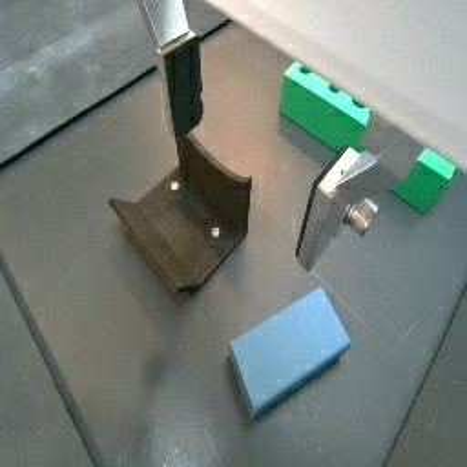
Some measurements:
what length is the block @ (272, 358)
Report lengths in centimetres. Answer: 10.0
What's the camera's distance to the block @ (272, 358), in centimetres? Answer: 25.1
